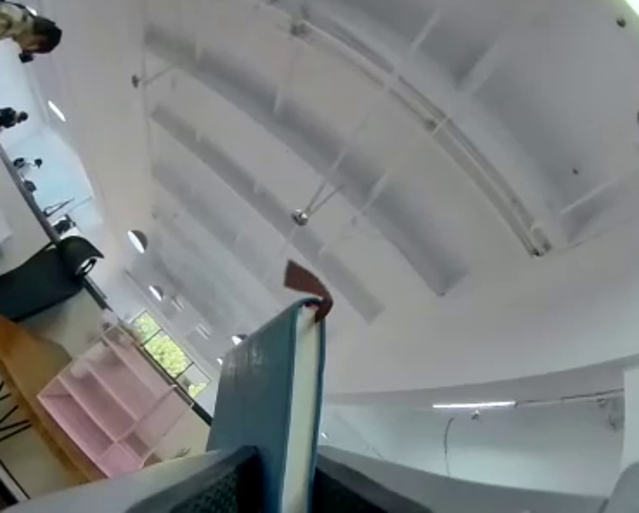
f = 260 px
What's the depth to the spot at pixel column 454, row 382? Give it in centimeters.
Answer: It's roughly 161.5 centimeters from the lens.
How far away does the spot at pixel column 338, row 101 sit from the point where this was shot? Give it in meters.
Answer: It's 2.608 meters away.
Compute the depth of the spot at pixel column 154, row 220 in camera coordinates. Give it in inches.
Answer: Around 230.0 inches.
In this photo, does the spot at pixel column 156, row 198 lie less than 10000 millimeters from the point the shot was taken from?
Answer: Yep
